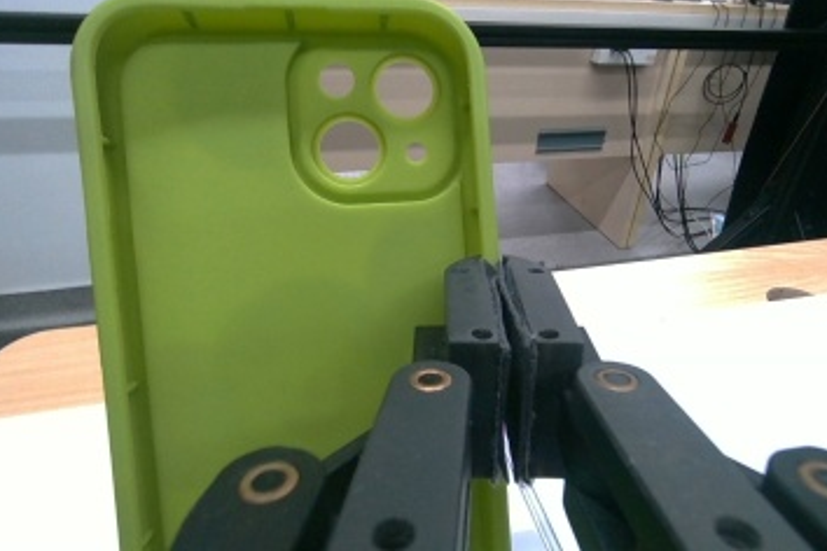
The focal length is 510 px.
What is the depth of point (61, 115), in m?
1.048
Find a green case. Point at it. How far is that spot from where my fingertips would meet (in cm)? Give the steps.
Where the fingertips would meet: pixel (485, 303), depth ≈ 11.4 cm
Green case: pixel (272, 260), depth ≈ 13.4 cm
Forward = object depth - fingertip depth = 13.4 - 11.4 = 2.0 cm
Right of the fingertips ≈ -5.5 cm
Down from the fingertips ≈ -1.0 cm
Distance = √(forward² + right² + down²) = √(2.0² + (-5.5)² + (-1.0)²) = 5.9 cm
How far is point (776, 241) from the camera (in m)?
1.345
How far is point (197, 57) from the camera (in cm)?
12.9
